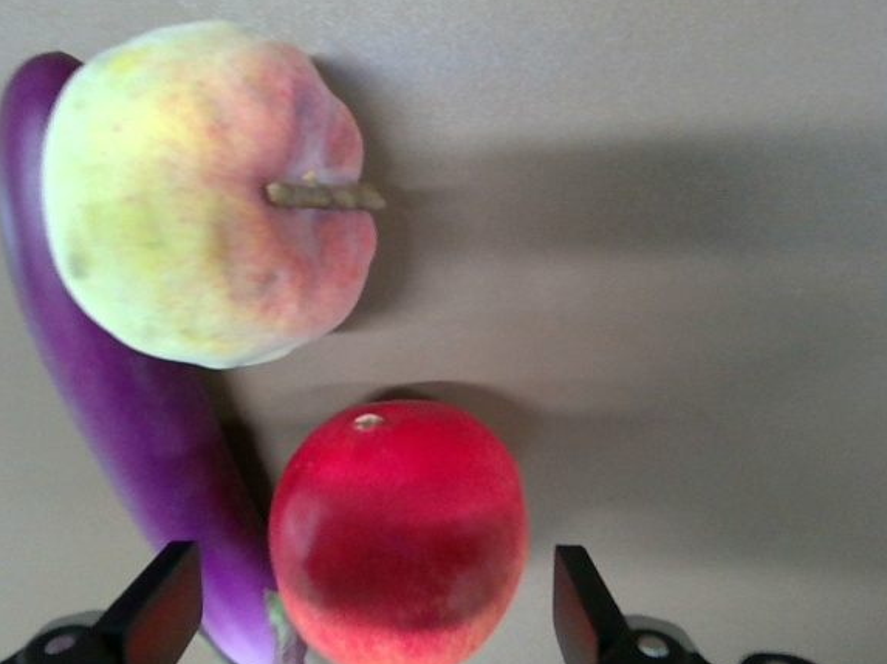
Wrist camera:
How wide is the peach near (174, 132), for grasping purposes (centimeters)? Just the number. 7.4
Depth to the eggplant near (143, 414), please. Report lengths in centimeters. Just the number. 18.2
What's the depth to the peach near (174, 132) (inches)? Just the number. 4.5
